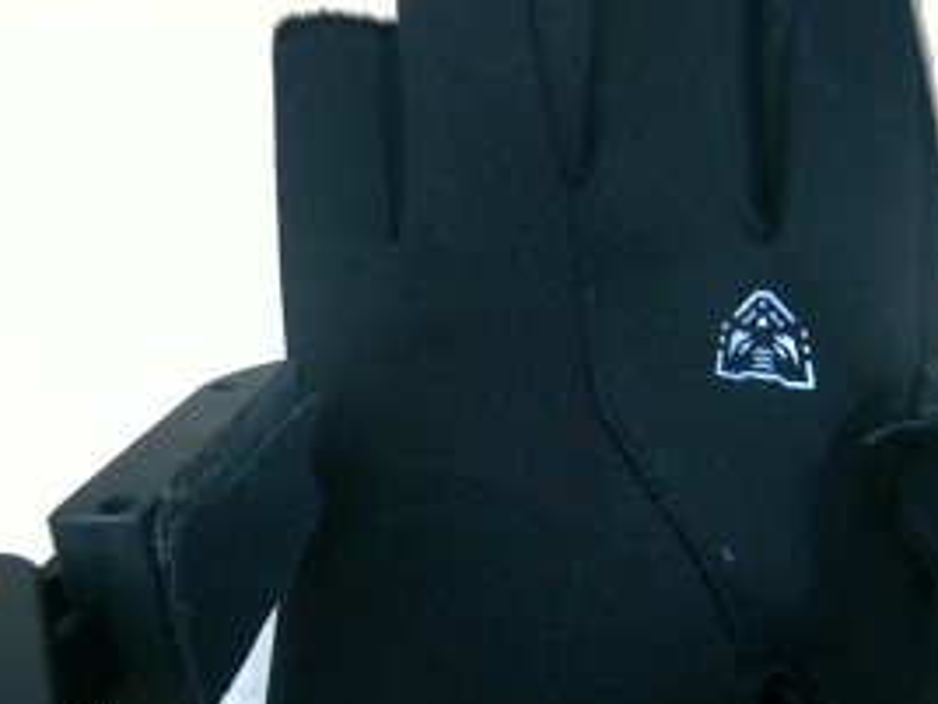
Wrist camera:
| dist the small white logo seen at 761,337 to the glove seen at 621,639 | 5 cm |
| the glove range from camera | 10 cm |
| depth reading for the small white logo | 11 cm |
